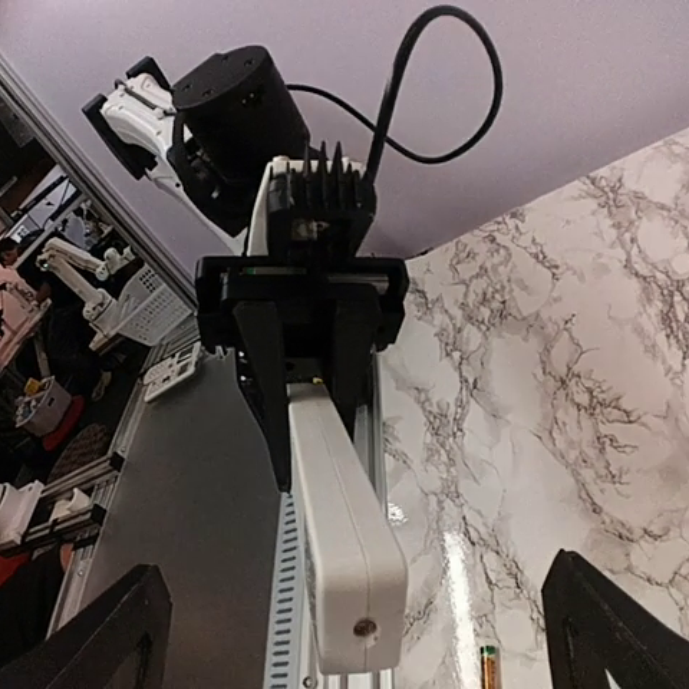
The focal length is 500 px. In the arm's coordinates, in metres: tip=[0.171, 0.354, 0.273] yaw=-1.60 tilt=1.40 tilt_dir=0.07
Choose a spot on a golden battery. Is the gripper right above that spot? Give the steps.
Golden battery: at (491, 668)
Going straight down, the gripper lands at: (358, 588)
Offset right in the picture ≈ -0.045 m, ignoring height (the point only appears right of the landing spot because of the viewpoint)
Offset up in the picture ≈ 0.037 m, ignoring height (the point only appears below the landing spot because of the viewpoint)
Picture right, in the arm's axes = (cos(yaw), sin(yaw)) = (cos(-1.60), sin(-1.60)) = (-0.029, -1.000)
Picture up, in the arm's axes = (-sin(yaw), cos(yaw)) = (1.000, -0.029)
Move = offset right × picture right + offset up × picture up = -0.045 × (-0.029, -1.000) + 0.037 × (1.000, -0.029) = (0.038, 0.044) m
New position = tip + move = (0.171, 0.354) + (0.038, 0.044) = (0.209, 0.398) m
Length of the move = √(0.038² + 0.044²) = 0.058 m
Lined up (within 0.02 m)? 0.058 ≥ 0.02, so no
